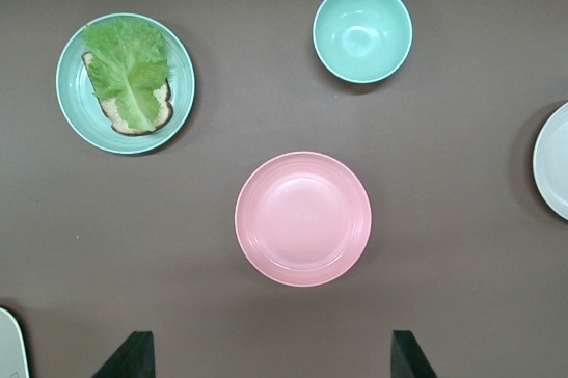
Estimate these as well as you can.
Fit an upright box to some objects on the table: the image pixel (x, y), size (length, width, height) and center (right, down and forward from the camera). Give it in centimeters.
mint green plate: [80, 107], [20.1, 19.6, 1.8], [-23.0, -15.4, 59.6] cm
pink plate: [302, 218], [19.2, 19.0, 1.9], [2.9, 4.4, 59.4] cm

